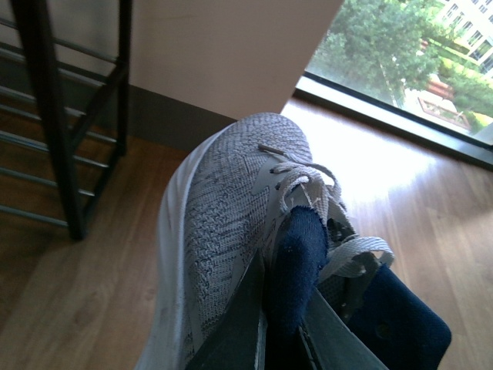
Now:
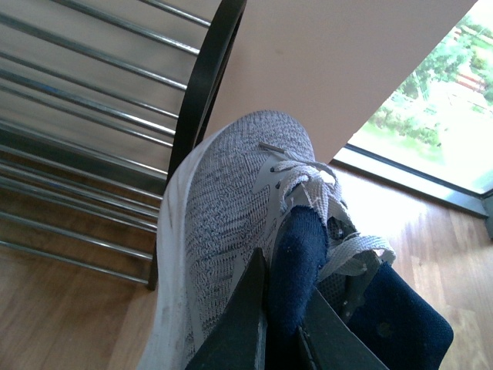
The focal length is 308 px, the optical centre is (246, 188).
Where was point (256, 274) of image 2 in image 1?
on the gripper
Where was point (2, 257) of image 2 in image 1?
out of view
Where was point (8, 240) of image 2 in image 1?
out of view
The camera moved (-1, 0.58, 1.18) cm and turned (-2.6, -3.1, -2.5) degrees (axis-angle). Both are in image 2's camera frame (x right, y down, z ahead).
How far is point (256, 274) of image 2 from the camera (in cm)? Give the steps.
Match in image 1: it moves with the camera, so can't triangulate
Depth by eye: about 7.8 cm
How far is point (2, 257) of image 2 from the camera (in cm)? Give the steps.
Match in image 1: out of view, so can't triangulate
Depth by eye: about 57.6 cm
